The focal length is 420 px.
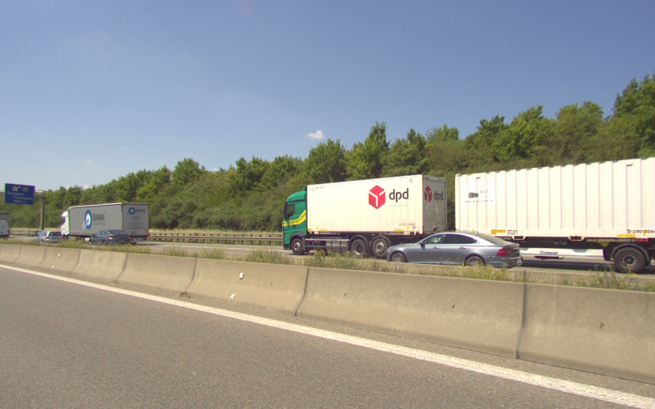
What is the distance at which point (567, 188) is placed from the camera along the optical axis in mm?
15434

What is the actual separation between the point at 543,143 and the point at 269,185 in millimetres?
35618

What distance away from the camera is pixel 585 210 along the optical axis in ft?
49.2

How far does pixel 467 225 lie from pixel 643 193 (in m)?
6.16

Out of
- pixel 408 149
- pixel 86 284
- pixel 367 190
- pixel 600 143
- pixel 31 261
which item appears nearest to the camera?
pixel 86 284

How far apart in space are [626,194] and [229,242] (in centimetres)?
3932

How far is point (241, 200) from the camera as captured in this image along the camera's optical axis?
201ft

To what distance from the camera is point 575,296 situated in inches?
175

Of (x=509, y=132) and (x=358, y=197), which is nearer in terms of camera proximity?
(x=358, y=197)

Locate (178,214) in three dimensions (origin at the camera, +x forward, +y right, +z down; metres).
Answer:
(66.00, -23.21, 1.58)

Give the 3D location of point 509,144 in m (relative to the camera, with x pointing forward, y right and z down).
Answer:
(40.40, 17.39, -5.54)

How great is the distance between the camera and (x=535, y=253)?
1273cm

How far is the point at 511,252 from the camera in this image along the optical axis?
1296 cm

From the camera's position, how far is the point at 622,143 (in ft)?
117

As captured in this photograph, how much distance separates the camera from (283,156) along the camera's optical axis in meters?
77.7

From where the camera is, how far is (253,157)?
66.2 metres

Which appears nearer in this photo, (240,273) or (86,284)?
(240,273)

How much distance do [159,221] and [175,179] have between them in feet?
45.0

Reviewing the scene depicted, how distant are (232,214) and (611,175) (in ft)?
161

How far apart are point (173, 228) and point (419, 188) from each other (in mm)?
57122

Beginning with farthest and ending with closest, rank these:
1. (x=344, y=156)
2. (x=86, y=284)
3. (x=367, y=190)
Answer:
1. (x=344, y=156)
2. (x=367, y=190)
3. (x=86, y=284)

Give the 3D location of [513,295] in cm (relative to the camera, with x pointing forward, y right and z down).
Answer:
(484, 216, 102)

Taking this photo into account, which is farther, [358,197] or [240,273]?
[358,197]
